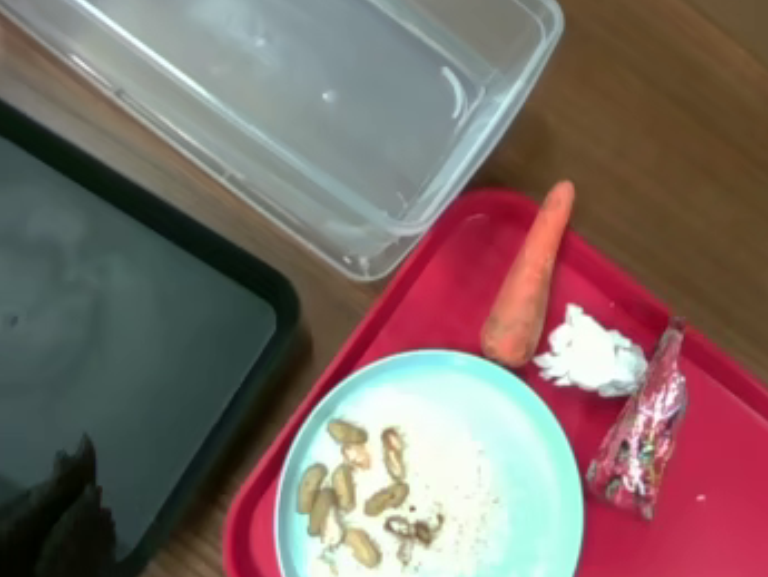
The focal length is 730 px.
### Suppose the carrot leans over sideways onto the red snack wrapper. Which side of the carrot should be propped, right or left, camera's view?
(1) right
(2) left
(1)

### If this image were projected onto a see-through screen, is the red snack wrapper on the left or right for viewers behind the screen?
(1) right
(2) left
(2)

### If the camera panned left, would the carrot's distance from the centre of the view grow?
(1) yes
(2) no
(1)

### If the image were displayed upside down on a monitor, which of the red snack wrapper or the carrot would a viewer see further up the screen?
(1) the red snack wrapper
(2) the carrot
(1)

